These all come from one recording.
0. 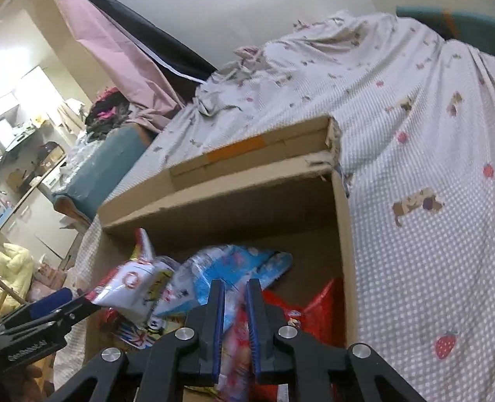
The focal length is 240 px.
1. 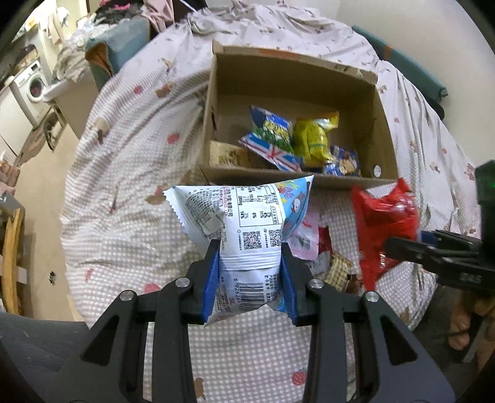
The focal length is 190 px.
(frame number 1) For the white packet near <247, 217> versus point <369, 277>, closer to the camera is the white packet near <247, 217>.
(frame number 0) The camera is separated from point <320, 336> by 12.5 cm.
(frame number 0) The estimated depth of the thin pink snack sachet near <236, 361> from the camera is 15.4 cm.
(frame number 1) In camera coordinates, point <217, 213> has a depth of 10.9 cm.
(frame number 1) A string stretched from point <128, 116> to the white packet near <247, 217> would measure 36.5 cm.
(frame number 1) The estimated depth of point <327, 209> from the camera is 27.2 cm.
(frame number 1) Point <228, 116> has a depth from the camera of 31.2 cm.
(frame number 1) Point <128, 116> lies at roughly 30.8 cm from the camera.
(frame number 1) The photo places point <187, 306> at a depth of 6.4 cm.
